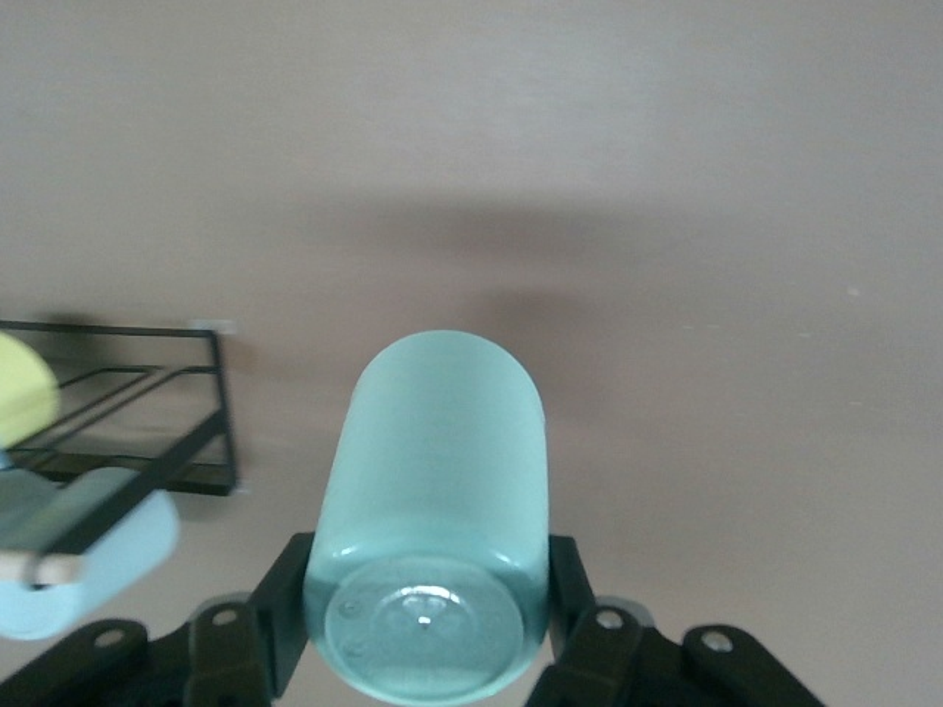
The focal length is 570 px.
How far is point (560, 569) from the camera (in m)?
0.134
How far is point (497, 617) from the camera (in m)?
0.128
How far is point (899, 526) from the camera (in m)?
0.421
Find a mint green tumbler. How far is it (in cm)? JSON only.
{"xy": [428, 575], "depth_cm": 12.3}
